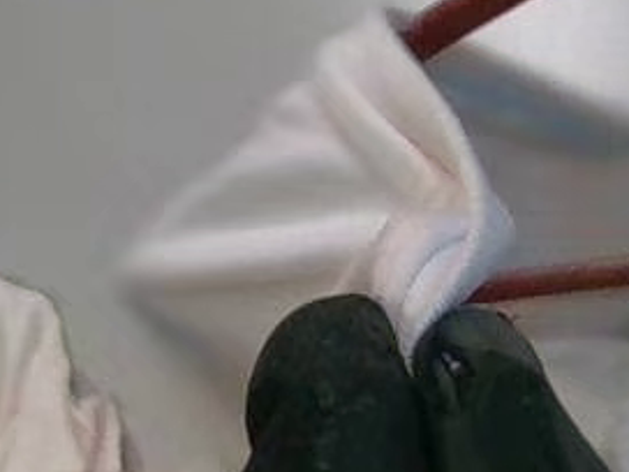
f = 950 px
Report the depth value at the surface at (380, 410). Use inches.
2.8 in
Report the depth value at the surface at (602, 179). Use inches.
11.9 in
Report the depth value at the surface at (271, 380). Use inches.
3.2 in
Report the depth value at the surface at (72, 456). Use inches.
14.5 in
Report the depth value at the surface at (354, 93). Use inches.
5.6 in
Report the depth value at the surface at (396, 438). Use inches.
2.7 in
